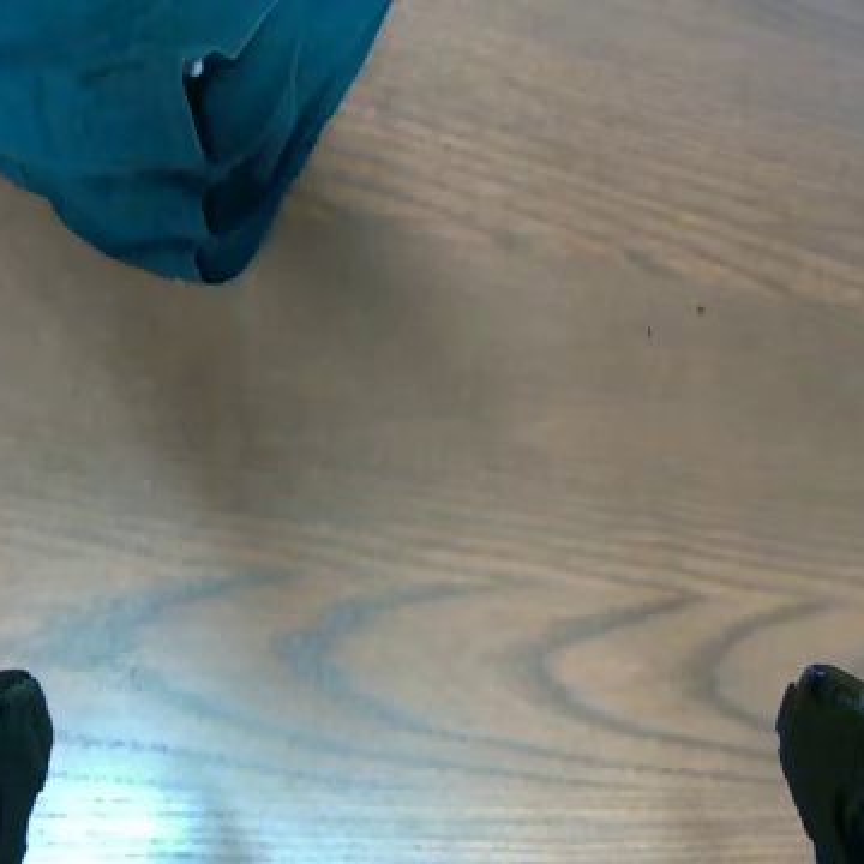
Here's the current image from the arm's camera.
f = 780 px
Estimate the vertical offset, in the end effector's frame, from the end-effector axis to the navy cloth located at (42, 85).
Up by 2.4in
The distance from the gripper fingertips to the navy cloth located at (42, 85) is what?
About 12.2in
